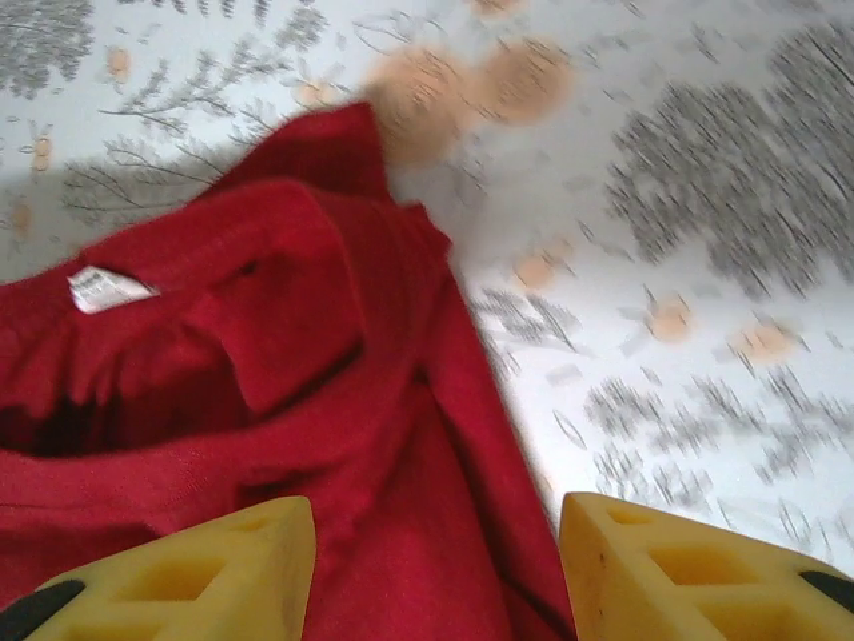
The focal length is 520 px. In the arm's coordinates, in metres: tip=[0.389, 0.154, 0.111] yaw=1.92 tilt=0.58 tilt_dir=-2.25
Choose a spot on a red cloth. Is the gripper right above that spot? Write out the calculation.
Red cloth: pixel (303, 359)
Going straight down, the gripper lands at: (519, 436)
Gap right in the picture ~ -0.060 m
Gap up in the picture ~ 0.027 m
Picture right, in the arm's axes = (cos(yaw), sin(yaw)) = (cos(1.92), sin(1.92)) = (-0.342, 0.940)
Picture up, in the arm's axes = (-sin(yaw), cos(yaw)) = (-0.940, -0.342)
Move = gap right * picture right + gap up * picture up = -0.060 * (-0.342, 0.940) + 0.027 * (-0.940, -0.342) = (-0.005, -0.066) m
Target = tip + move = (0.389, 0.154) + (-0.005, -0.066) = (0.384, 0.088) m
Distance to move = sqrt((-0.005)**2 + (-0.066)**2) = 0.066 m
Lined up (within 0.02 m)? 0.066 >= 0.02, so no
